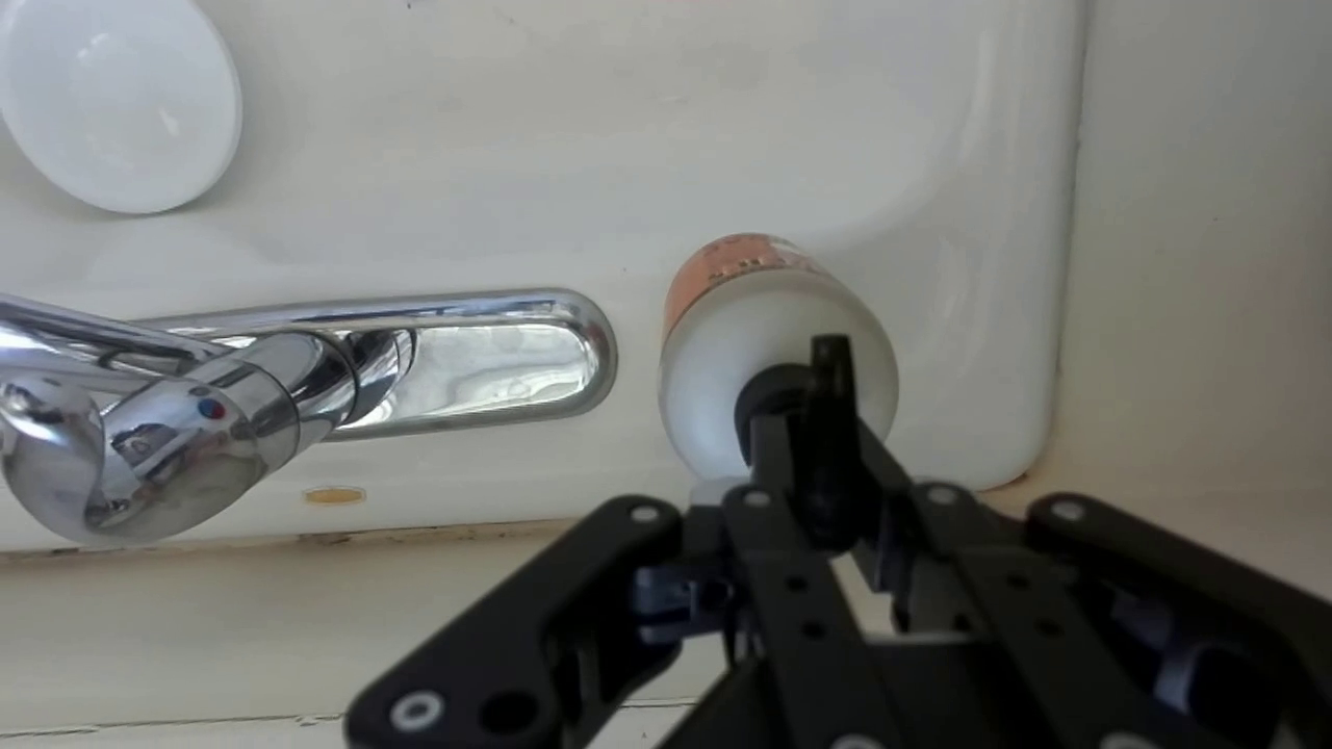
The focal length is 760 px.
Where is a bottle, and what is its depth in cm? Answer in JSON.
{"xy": [760, 333], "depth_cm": 19.0}
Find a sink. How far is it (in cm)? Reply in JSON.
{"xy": [500, 156], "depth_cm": 48.6}
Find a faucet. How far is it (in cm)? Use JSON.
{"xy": [251, 410], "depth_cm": 25.1}
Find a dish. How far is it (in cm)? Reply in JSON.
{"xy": [120, 104], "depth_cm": 44.9}
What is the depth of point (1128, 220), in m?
0.308
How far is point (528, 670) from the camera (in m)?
0.089
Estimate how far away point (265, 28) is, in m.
0.472
